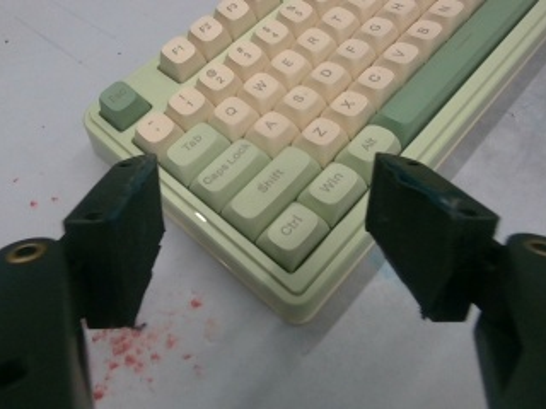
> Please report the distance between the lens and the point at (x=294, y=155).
148mm
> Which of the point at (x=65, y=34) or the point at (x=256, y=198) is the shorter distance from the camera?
The point at (x=256, y=198)
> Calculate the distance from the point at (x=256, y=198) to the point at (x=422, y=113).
77mm
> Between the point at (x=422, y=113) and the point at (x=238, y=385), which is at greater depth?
The point at (x=422, y=113)
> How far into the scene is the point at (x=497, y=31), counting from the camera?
175mm
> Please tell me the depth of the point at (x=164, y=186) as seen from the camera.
154mm
